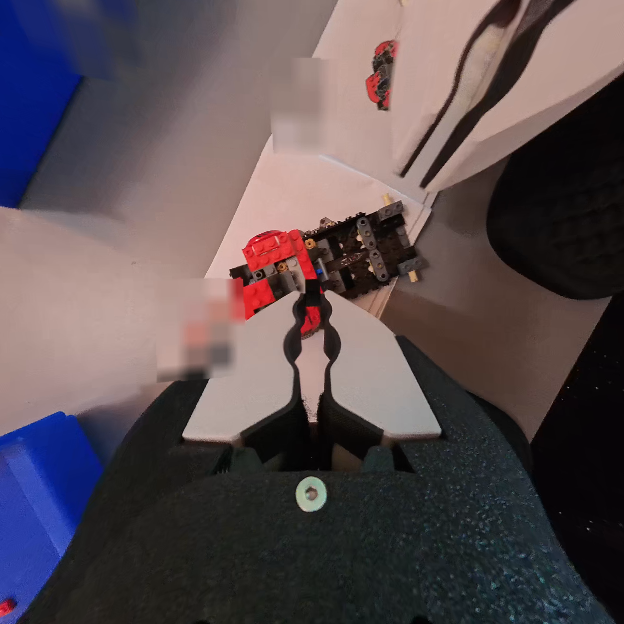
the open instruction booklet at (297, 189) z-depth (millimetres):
192
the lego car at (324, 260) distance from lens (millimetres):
188
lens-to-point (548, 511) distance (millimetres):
198
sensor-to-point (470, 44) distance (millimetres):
69
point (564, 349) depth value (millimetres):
207
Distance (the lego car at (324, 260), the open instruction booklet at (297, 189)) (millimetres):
57
